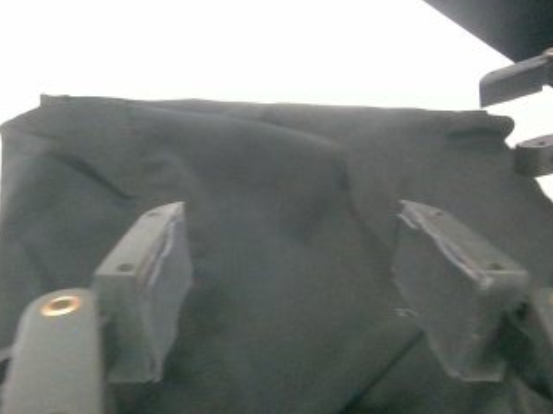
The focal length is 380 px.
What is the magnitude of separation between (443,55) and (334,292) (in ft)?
0.957

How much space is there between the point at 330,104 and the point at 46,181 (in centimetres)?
19.0

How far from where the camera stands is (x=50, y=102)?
168 millimetres

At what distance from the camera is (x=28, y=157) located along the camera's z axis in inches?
6.04

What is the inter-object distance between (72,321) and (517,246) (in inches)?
10.51

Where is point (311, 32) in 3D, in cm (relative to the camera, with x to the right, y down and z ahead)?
(2.9, -14.5, 31.7)

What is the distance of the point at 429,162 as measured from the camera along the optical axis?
0.264 m

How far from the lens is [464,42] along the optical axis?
403 millimetres

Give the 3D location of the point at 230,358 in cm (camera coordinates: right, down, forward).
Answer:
(-1.8, 6.1, 15.1)

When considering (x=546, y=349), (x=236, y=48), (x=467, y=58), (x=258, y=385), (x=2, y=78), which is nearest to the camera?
(x=546, y=349)

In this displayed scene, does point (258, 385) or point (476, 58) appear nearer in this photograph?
point (258, 385)

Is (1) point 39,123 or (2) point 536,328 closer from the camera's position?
(2) point 536,328

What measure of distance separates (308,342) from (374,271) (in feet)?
0.188

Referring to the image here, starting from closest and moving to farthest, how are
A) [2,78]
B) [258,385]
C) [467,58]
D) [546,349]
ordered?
1. [546,349]
2. [258,385]
3. [2,78]
4. [467,58]

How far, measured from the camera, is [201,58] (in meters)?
0.253

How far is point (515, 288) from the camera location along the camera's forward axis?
0.069m

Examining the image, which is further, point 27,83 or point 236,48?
point 236,48

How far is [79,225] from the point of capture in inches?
5.86

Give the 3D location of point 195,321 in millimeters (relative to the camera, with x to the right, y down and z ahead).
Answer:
(-33, 46, 152)

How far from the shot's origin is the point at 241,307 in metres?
0.162

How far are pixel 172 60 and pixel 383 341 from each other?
0.206 meters

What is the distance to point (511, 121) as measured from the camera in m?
0.309
